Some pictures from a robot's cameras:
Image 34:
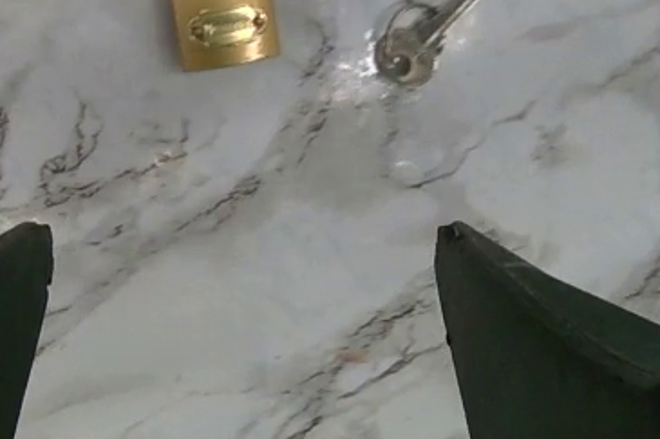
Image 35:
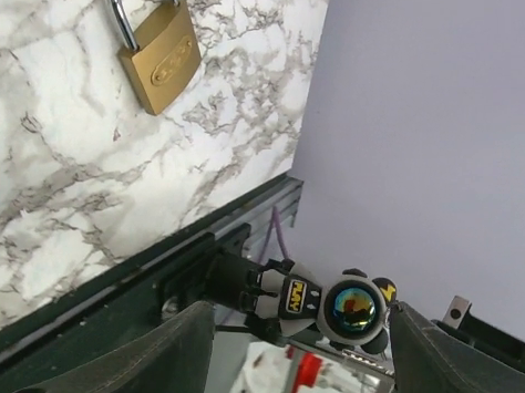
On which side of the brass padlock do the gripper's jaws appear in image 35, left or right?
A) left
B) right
B
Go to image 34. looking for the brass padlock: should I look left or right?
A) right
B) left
B
